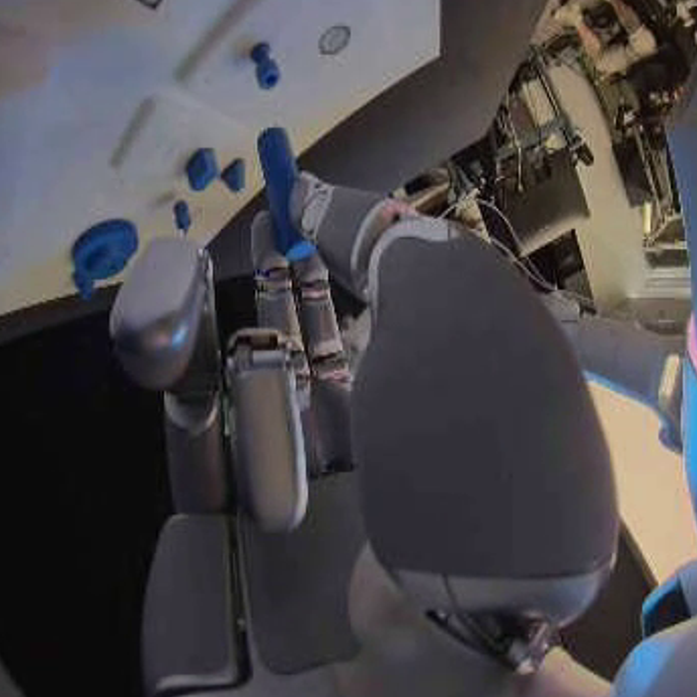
Q1. The spot at (x=215, y=106) — depth? No need to be exact.
A1. I'd say 14 centimetres.

Q2. I'd like to know how much farther the spot at (x=560, y=167) is than the spot at (x=432, y=90) from where the camera is. No need to be exact.
A2. Estimated 77 centimetres.

Q3. Tell me how far into the scene the spot at (x=351, y=177) sits, measured from the camera. No need to be exact.
A3. About 39 centimetres.

Q4. Please report the distance between the lens and the spot at (x=517, y=45). No need to be exact.
A4. Approximately 20 centimetres.

Q5. depth of the spot at (x=491, y=94)
No need to be exact.
A5. Approximately 31 centimetres.

Q6. what is distance of the spot at (x=513, y=59) to the camera
No need to be exact.
A6. Roughly 23 centimetres from the viewpoint.

